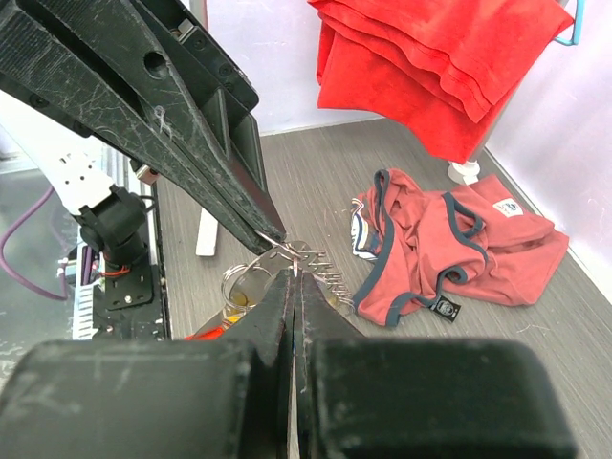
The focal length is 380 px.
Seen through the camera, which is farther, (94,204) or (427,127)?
(427,127)

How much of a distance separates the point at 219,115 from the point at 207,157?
34 mm

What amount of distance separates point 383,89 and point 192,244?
1.361 feet

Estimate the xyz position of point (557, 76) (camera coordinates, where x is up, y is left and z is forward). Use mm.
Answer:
(278, -455, 659)

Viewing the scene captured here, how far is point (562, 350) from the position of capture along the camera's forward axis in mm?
566

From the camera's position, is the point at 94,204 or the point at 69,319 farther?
the point at 69,319

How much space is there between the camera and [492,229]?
0.645 meters

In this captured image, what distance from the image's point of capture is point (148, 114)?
14.1 cm

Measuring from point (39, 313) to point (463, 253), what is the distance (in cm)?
66.3

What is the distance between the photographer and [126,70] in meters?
0.133

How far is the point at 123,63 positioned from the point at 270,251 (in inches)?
3.41

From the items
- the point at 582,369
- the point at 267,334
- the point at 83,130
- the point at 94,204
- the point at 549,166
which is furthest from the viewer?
the point at 549,166

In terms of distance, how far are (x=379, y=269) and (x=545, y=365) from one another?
28.0 cm

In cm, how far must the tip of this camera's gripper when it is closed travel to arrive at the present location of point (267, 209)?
3.0

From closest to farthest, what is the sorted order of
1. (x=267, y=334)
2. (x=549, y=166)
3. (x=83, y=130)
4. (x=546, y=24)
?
(x=267, y=334), (x=83, y=130), (x=546, y=24), (x=549, y=166)

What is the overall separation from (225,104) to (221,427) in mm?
163

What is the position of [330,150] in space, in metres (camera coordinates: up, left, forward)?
(0.178, -0.063, 0.805)

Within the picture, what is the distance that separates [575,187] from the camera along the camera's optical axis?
665 millimetres

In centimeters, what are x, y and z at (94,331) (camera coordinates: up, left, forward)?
(-14.3, 30.3, 54.6)

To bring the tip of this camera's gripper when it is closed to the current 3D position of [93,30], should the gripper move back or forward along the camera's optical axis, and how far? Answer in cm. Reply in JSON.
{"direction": "back", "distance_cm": 2.5}

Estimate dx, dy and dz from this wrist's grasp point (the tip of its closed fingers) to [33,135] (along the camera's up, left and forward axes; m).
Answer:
(0.134, 0.313, 0.289)

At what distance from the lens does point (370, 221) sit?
667 mm

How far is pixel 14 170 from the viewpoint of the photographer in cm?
72.8

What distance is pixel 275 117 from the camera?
33.78 inches

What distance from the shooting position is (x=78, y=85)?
13.1 centimetres

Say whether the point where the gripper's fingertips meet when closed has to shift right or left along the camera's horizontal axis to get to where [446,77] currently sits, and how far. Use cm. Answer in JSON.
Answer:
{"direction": "right", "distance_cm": 19.9}

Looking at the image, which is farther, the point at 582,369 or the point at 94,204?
the point at 582,369
